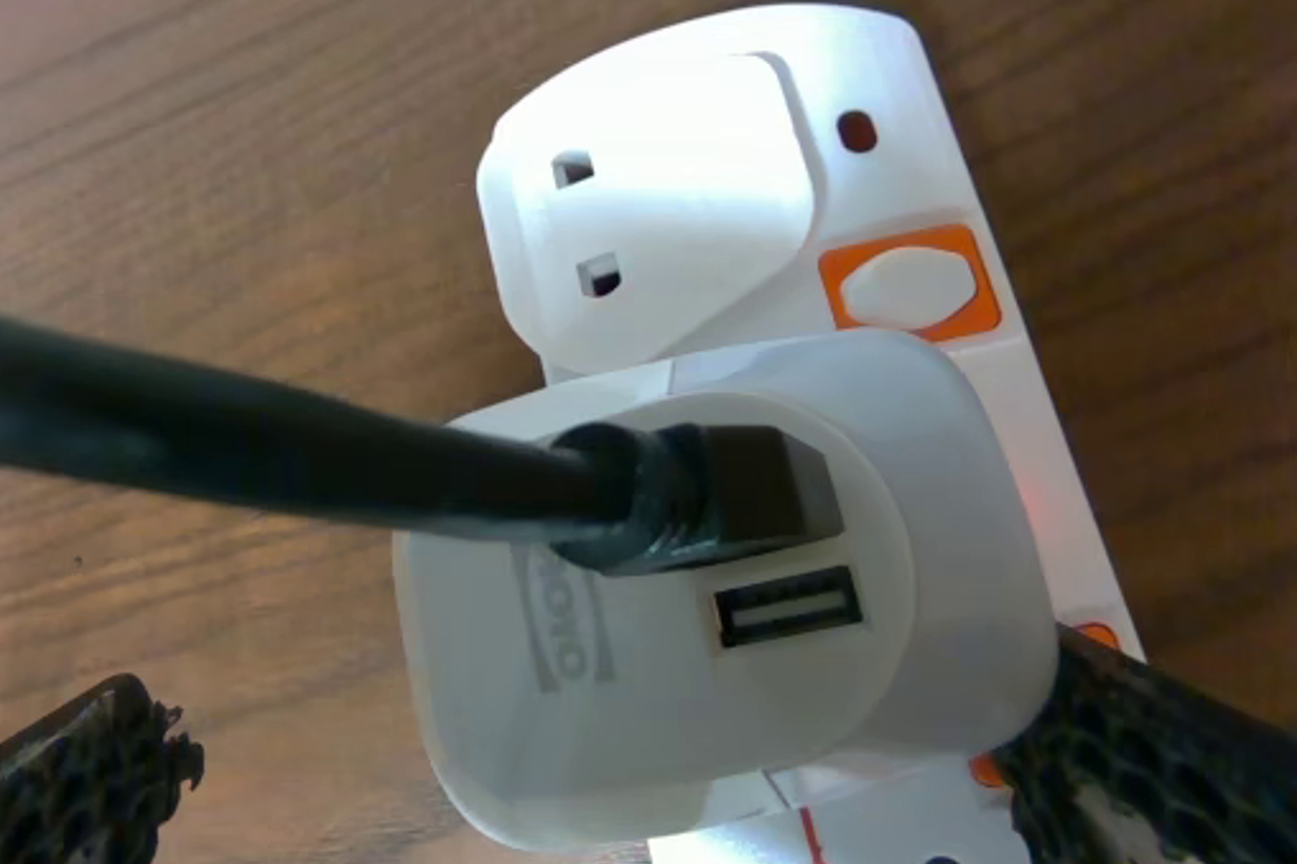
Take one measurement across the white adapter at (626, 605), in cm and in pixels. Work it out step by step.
Real size ≈ 6.4 cm
Endpoints: (408, 652), (1026, 521)
Size in the image = √((1026 - 408)² + (652 - 521)²) = 632 px
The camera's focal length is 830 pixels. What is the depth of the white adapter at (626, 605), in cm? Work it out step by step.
Depth = focal length · real size / size in the image = 830 · 6.4 / 632 = 8.4 cm
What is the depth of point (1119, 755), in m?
0.071
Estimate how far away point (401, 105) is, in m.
0.172
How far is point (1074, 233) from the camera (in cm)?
12.3
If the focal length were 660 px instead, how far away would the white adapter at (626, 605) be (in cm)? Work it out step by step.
Depth = focal length · real size / size in the image = 660 · 6.4 / 632 = 6.7 cm
